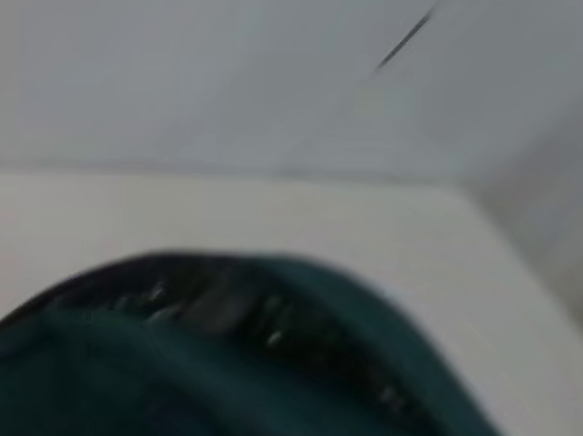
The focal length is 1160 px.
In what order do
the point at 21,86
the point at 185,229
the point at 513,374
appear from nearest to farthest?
the point at 21,86
the point at 185,229
the point at 513,374

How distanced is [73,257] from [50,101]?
0.241ft

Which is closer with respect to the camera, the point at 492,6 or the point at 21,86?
the point at 21,86

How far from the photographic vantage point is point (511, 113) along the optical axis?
2.936ft

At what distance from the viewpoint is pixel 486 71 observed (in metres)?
0.79

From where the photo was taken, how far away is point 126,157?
0.61m

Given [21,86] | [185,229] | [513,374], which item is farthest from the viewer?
[513,374]

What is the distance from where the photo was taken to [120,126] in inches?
23.07

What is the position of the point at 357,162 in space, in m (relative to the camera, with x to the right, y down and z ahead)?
(0.045, -0.038, 0.797)

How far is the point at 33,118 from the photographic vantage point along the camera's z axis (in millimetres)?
537

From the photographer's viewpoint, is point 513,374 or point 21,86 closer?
point 21,86

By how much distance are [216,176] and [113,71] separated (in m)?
0.16

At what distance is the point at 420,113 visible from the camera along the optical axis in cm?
78.9

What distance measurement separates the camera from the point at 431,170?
2.946 feet

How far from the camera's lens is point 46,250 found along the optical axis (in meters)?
0.54

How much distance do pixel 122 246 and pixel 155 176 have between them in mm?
74

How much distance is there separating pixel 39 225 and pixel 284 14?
0.517 ft

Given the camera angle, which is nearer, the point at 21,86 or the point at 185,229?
the point at 21,86

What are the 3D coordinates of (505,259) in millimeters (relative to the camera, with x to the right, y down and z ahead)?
(170, 34, 915)

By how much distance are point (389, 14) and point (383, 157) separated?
19.2 centimetres

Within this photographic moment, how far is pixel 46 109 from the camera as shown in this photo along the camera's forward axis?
1.761 feet

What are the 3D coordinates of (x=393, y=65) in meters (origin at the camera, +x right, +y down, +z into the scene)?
(0.062, -0.093, 0.703)

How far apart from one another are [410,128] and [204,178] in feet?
0.60
